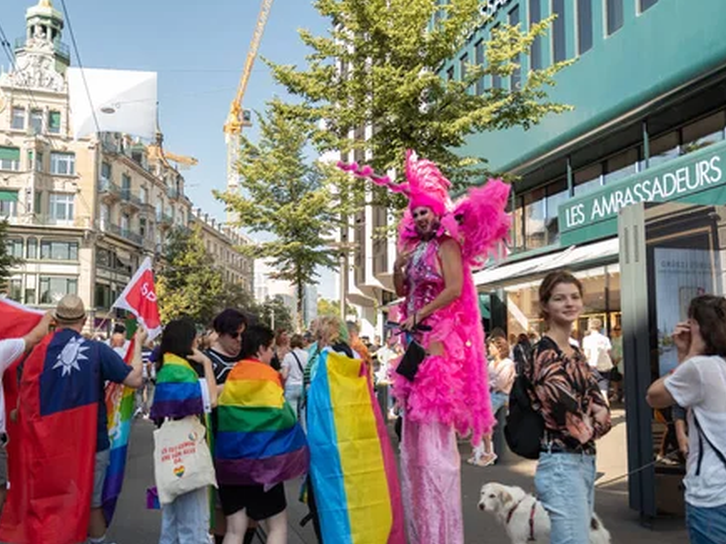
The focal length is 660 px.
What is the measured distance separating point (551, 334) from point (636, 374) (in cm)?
299

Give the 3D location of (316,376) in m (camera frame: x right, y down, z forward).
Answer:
(-0.28, 0.63, 3.97)

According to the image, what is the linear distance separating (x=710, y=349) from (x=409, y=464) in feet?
6.88

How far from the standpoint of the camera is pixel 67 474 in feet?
13.0

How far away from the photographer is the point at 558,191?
18602 mm

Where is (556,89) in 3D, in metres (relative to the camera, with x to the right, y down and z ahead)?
(4.79, -4.54, 17.15)

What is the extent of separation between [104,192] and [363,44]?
45.8 metres

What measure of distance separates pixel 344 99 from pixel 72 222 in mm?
43855

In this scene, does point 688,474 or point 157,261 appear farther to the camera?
point 157,261

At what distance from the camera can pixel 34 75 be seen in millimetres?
51477

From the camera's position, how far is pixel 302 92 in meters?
12.5

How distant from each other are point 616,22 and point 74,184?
45264 millimetres

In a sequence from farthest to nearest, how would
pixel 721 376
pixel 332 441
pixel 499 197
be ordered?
1. pixel 499 197
2. pixel 332 441
3. pixel 721 376

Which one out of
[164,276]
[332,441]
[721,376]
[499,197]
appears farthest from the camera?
[164,276]

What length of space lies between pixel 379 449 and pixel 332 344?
75 cm

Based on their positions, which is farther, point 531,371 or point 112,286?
point 112,286

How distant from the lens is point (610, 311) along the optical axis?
1592 centimetres

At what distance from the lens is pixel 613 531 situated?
5576mm

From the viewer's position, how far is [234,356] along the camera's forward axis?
4.10m

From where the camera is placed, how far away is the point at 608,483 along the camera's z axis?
754 centimetres

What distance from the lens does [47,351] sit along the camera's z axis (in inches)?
158

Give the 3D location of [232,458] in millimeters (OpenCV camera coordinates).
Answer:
(-728, 1040, 3635)

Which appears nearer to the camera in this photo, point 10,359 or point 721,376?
point 721,376
